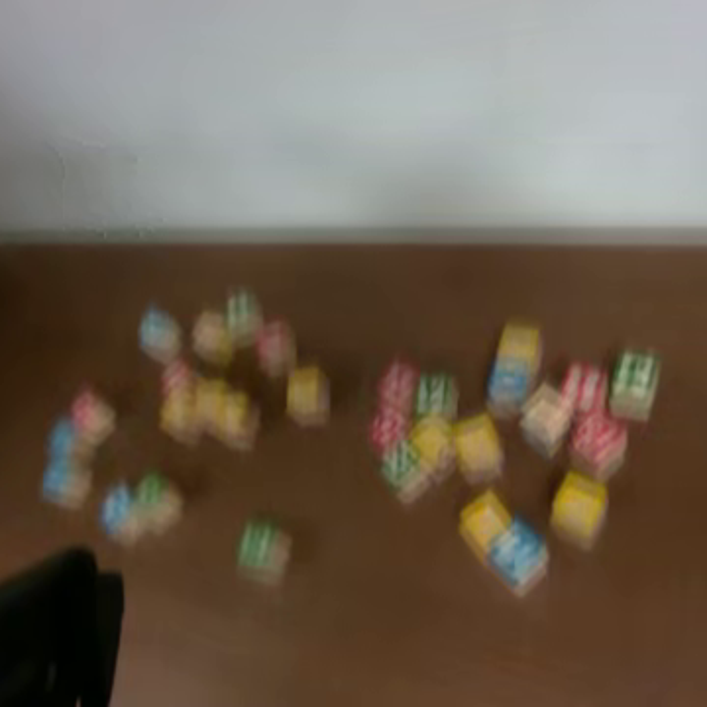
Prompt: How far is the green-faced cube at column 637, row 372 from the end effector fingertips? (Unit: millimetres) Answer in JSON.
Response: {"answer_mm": 444}

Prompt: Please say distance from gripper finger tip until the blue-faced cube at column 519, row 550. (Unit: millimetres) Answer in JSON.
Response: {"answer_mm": 385}

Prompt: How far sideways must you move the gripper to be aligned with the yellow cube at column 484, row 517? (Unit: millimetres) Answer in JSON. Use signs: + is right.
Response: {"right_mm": 50}

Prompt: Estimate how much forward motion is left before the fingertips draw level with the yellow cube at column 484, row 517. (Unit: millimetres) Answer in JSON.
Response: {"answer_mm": 312}

